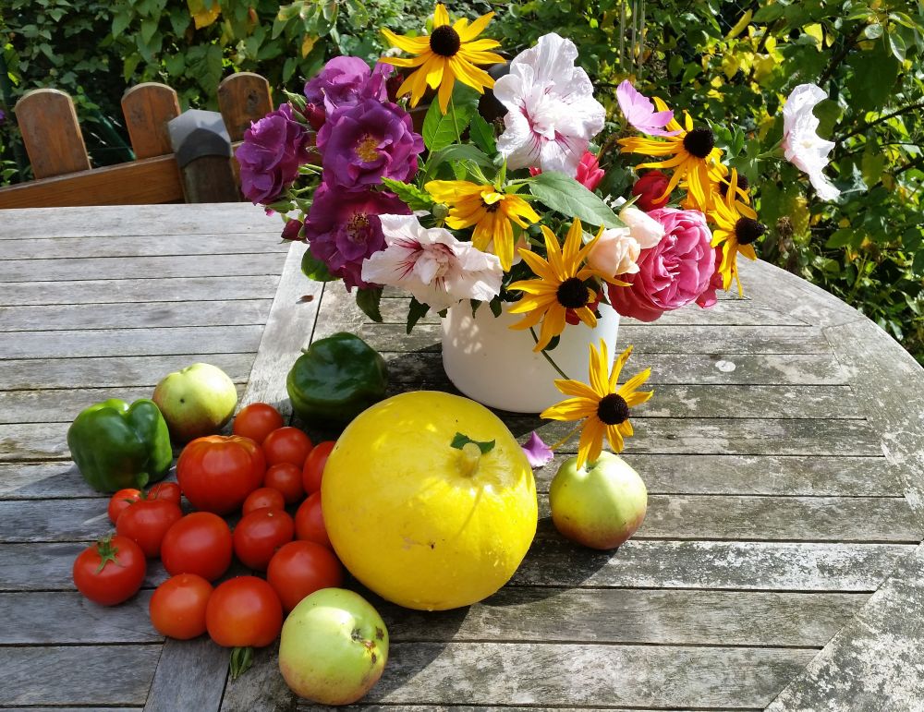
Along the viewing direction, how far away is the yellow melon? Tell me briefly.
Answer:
It's 869 millimeters away.
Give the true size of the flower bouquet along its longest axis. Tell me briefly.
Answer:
Estimated 363 millimeters.
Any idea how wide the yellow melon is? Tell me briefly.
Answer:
roughly 146 millimeters
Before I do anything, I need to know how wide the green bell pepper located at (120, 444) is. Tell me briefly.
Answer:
It measures about 81 millimeters.
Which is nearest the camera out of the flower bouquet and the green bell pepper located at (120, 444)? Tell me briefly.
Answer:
Looks like the flower bouquet.
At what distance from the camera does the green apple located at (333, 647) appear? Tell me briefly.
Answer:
Somewhere near 840 millimeters.
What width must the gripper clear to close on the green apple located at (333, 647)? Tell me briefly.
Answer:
My estimate is 71 millimeters.
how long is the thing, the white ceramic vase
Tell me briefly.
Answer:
Probably 144 millimeters.
